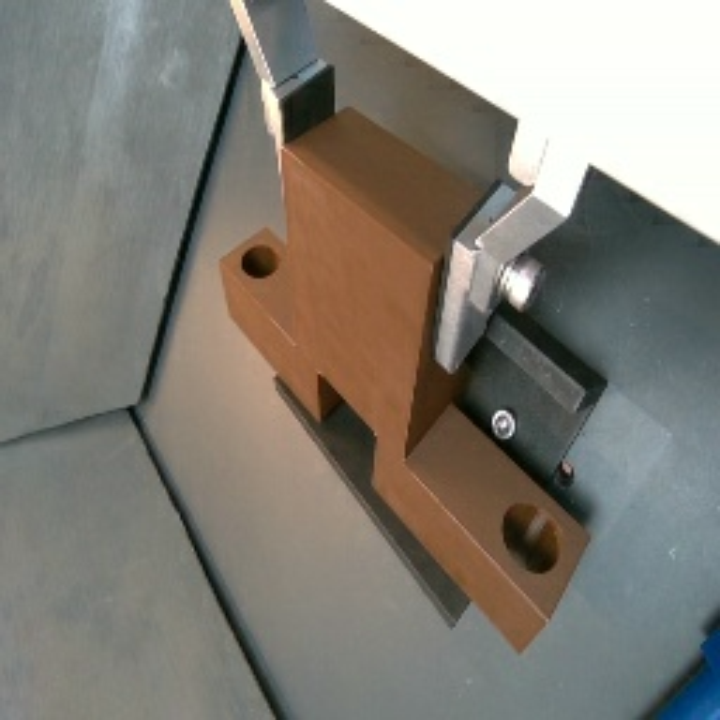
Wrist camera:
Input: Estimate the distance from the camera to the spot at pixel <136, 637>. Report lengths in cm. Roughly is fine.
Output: 30 cm
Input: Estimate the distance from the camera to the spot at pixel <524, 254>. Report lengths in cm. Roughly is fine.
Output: 11 cm
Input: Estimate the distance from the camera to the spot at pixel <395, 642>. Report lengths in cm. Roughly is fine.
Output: 23 cm
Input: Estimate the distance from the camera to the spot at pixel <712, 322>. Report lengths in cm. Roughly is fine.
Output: 15 cm
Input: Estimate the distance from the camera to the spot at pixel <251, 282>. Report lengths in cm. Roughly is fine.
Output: 21 cm
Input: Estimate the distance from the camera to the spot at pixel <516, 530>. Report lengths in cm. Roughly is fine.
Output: 17 cm
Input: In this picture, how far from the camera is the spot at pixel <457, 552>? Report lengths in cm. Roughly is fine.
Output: 16 cm
